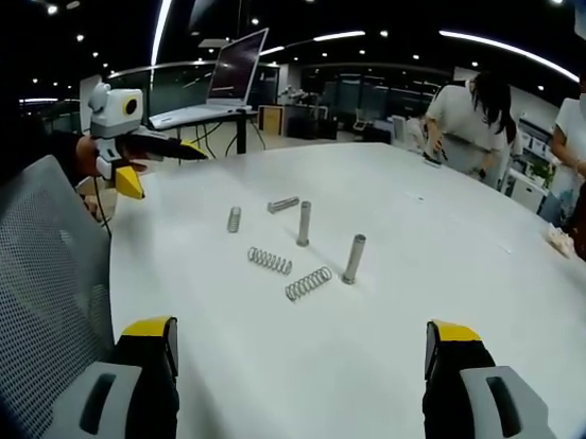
* **depth reading for pixel 371,65:** 420 cm
* **true distance pixel 481,233 to pixel 371,65:** 555 cm
* **nearest pick (pixel 298,70, pixel 328,300):** Pixel 328,300
* **farther from lens, pixel 465,341 or pixel 378,287:** Pixel 378,287
* **true distance pixel 465,341 to pixel 378,287:** 17 cm
